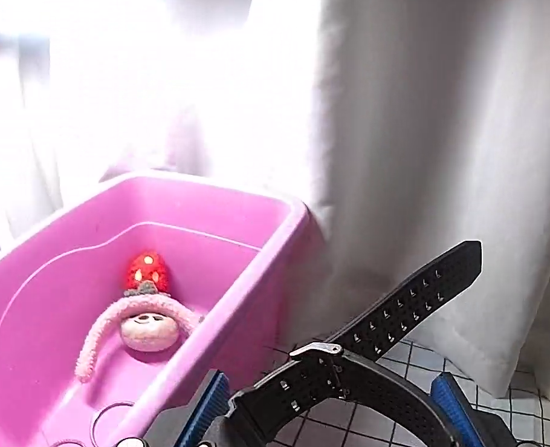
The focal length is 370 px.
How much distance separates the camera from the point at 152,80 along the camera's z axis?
38.2cm

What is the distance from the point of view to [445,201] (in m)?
0.356

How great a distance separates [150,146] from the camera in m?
0.428

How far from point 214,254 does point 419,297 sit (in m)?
0.337

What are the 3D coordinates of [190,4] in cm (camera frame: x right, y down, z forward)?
(-10.3, -24.8, 36.0)

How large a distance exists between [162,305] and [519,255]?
0.382 m

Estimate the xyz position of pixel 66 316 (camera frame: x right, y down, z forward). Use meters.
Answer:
(-0.242, 0.094, 0.368)

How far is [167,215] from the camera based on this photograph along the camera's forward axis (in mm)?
446

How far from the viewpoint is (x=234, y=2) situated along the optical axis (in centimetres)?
36.7

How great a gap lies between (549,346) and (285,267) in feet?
1.142

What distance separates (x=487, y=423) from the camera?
0.230 feet

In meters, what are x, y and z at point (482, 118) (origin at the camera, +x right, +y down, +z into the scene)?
(0.184, -0.104, 0.295)

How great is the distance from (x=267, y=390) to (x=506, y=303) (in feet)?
0.976

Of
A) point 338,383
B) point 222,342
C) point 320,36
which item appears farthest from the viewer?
point 320,36

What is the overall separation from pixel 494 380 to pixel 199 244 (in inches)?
15.23

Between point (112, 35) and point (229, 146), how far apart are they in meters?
0.211

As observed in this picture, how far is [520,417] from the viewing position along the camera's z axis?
0.324 meters

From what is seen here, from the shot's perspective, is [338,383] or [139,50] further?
[139,50]

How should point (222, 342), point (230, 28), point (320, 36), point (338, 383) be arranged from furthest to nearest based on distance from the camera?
1. point (230, 28)
2. point (320, 36)
3. point (222, 342)
4. point (338, 383)

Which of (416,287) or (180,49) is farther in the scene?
(180,49)

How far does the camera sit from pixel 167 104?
1.332 feet

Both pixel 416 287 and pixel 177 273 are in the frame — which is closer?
pixel 416 287

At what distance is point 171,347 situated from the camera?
1.394 ft
